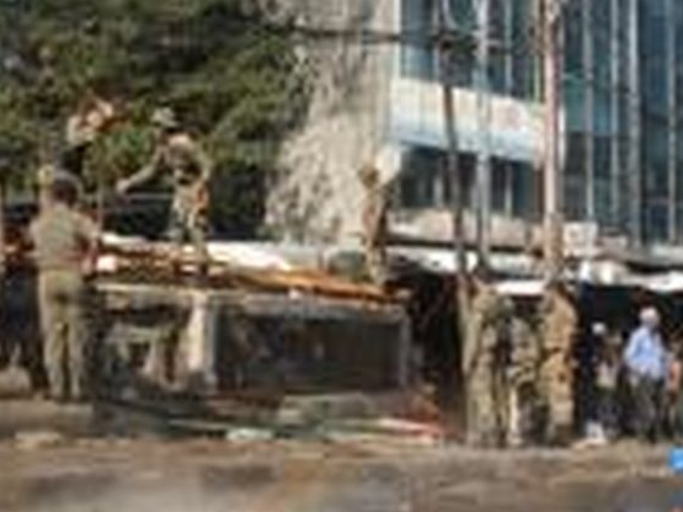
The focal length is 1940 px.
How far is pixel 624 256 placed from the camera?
122ft

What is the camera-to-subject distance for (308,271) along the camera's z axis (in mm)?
25466

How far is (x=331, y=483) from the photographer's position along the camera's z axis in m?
15.7

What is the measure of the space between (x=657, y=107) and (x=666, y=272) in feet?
39.0

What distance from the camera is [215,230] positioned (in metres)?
37.7

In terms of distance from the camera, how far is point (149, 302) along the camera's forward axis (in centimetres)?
2056

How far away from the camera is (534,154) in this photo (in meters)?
40.1

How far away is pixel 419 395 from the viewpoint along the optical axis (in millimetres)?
25090

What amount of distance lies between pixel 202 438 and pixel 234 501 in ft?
13.9

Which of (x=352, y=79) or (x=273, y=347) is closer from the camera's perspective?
(x=273, y=347)

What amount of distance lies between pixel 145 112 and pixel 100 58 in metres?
2.07

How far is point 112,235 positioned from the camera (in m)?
25.4

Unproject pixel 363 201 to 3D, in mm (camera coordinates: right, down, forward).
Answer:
(406, -1007, 35854)

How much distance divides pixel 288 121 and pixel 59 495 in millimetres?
24697

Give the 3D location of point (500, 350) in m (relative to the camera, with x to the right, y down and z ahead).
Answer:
(1.74, 1.04, 21.41)

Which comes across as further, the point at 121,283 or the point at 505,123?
the point at 505,123

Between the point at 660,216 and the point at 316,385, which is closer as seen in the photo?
the point at 316,385

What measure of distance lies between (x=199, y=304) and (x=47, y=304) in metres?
4.47

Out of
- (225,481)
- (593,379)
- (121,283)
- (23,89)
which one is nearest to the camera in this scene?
(225,481)

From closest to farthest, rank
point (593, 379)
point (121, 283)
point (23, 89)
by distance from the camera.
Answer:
point (121, 283) < point (593, 379) < point (23, 89)

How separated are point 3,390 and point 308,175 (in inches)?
865

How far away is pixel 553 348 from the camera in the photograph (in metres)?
22.9

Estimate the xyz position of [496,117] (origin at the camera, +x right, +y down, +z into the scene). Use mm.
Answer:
(3097, -2767, 39129)
